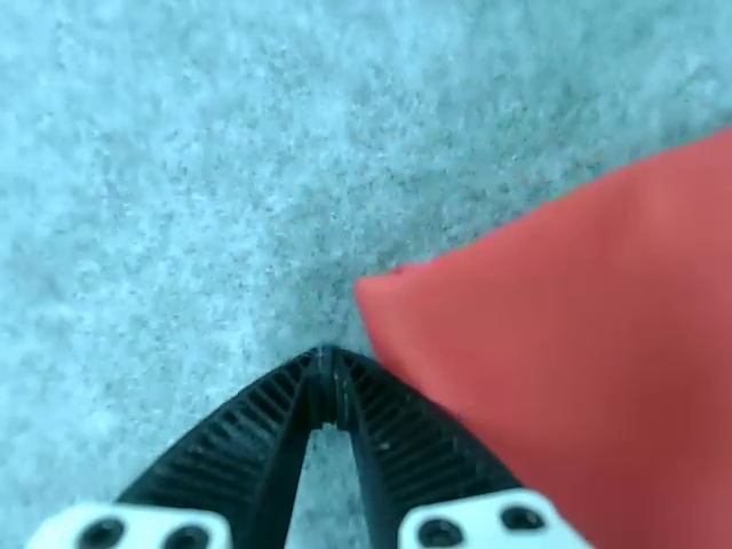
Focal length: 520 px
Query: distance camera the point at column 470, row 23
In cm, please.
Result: Around 11.7 centimetres
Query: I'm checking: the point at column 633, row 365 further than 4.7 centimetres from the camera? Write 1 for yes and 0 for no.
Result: 1
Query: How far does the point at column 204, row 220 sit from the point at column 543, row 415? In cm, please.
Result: Around 8.9 centimetres
